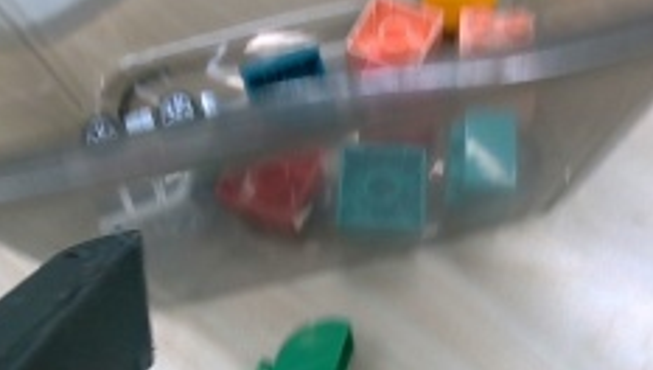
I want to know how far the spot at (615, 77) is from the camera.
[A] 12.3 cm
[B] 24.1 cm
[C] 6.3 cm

A

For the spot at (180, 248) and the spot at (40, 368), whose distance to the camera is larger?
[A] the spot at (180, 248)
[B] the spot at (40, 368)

A

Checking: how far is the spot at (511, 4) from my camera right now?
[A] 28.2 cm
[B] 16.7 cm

A

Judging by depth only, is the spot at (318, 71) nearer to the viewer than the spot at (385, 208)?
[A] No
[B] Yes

A

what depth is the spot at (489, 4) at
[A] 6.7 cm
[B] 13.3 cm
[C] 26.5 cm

C

